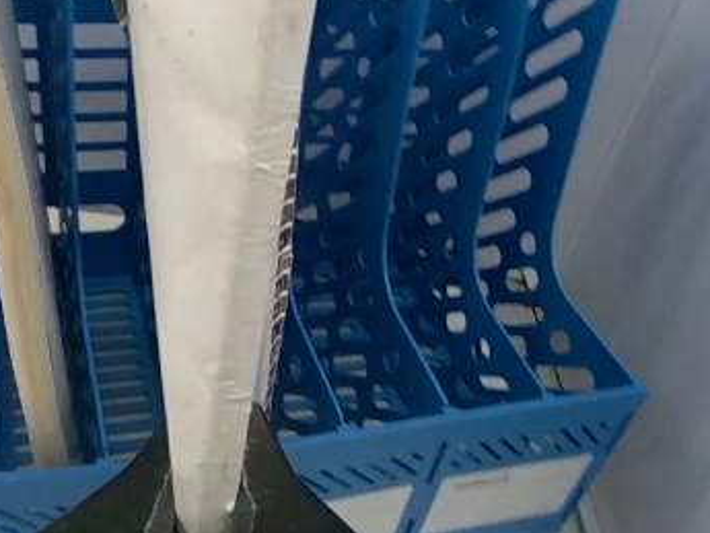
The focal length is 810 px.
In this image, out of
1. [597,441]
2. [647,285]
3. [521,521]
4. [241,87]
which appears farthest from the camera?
[647,285]

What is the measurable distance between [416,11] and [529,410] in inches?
7.49

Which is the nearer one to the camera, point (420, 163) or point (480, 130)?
point (480, 130)

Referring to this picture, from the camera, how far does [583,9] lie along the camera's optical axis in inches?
17.13

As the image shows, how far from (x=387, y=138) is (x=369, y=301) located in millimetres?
89

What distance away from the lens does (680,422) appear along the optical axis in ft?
1.563

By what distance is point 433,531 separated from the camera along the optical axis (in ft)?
1.408

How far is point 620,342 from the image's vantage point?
1.822ft

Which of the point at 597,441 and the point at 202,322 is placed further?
the point at 597,441

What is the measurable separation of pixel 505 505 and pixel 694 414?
0.390ft

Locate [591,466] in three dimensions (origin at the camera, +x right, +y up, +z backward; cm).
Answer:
(12.7, -10.8, -44.6)

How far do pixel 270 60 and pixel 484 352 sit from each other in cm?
40.2

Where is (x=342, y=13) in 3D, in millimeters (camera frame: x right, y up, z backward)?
(-8, 132, -437)

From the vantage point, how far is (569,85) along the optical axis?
0.448 m

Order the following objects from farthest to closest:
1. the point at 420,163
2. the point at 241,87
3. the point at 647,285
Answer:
the point at 647,285
the point at 420,163
the point at 241,87

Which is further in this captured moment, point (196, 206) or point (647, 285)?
point (647, 285)

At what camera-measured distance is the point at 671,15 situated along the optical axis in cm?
55.7

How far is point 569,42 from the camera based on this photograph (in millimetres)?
449

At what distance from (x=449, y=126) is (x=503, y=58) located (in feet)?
0.176

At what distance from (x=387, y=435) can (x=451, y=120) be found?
194 millimetres

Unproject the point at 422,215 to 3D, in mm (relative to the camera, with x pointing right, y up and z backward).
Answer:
(39, 30, -493)

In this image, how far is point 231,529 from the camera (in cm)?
9.2

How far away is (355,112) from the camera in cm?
43.9
